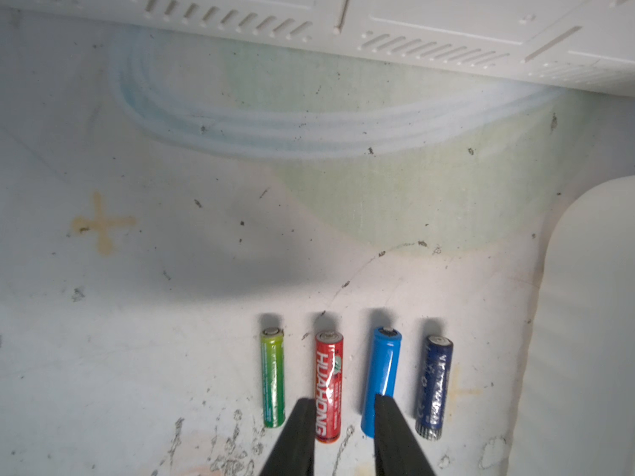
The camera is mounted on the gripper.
Query: If the gripper were to line up with the blue battery located at (x=382, y=372), would it shift left or right?
[A] left [B] right
Result: B
Query: Sideways adjustment for the red battery located at (x=329, y=380)? (in centimeters)
Result: 0.7cm to the left
Query: what's the forward distance to the red battery located at (x=329, y=380) from the fingertips along the gripper's pointing direction
[A] 1.6cm [B] 2.7cm
Result: B
